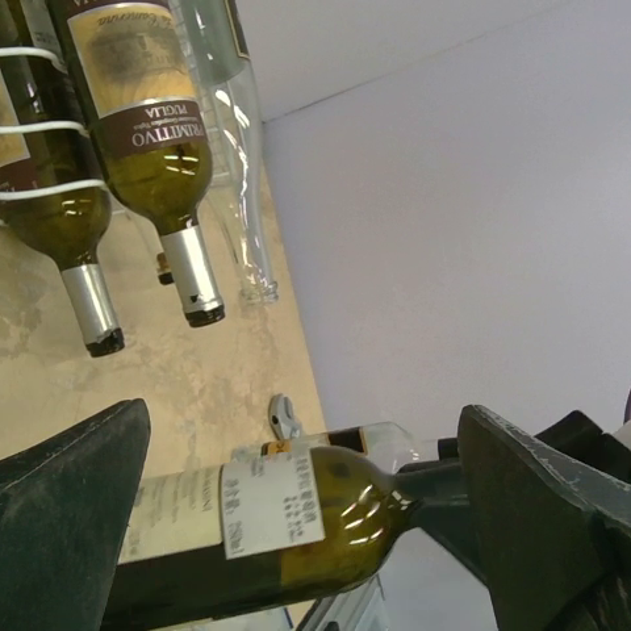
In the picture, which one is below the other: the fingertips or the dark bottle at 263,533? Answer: The dark bottle at 263,533.
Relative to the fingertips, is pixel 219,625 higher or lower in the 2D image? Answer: Lower.
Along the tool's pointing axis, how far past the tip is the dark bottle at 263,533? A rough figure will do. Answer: Around 23 mm.
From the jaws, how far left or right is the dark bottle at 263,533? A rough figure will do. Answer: Left 25 mm.
